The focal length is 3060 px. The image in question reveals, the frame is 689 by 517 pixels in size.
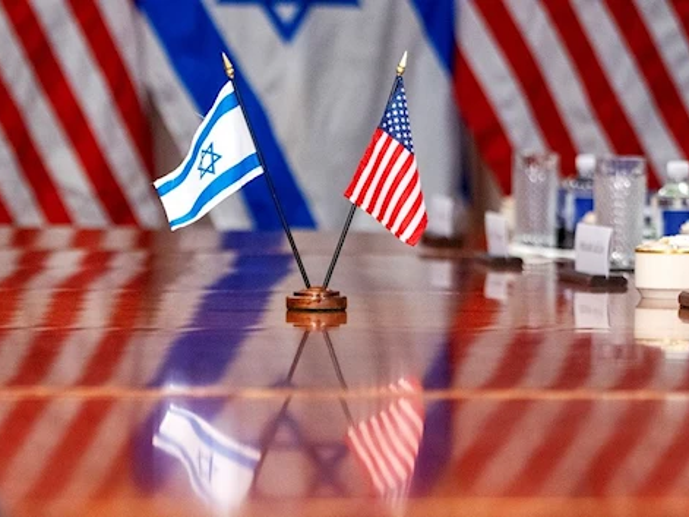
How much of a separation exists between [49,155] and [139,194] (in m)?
0.33

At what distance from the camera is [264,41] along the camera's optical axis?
9.86 metres

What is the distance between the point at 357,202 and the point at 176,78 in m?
5.31

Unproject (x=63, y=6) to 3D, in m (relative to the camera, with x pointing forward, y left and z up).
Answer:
(9.81, 0.90, 0.81)

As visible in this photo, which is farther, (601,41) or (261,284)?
(601,41)

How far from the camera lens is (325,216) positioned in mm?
10092

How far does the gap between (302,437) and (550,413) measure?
12.8 inches

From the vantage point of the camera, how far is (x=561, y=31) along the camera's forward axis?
33.6ft

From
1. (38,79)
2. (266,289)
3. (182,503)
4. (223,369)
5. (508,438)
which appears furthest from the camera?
(38,79)

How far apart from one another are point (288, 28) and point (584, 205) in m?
3.20

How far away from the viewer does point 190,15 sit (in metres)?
9.75

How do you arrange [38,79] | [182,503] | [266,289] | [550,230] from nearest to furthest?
1. [182,503]
2. [266,289]
3. [550,230]
4. [38,79]

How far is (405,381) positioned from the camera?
327 centimetres

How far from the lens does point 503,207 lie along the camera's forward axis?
7.97 m

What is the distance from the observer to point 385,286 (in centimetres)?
538

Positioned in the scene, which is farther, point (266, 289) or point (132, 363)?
point (266, 289)

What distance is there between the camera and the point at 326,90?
9.95 meters

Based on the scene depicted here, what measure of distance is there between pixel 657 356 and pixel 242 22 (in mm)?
6272

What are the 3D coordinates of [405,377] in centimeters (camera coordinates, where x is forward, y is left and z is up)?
(333, -7, -13)

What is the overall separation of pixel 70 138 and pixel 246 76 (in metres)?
0.61

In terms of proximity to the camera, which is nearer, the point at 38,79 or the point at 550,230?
the point at 550,230

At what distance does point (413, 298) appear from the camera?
501 cm

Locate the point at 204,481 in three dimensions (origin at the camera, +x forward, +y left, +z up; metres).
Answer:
(2.40, 0.11, -0.17)
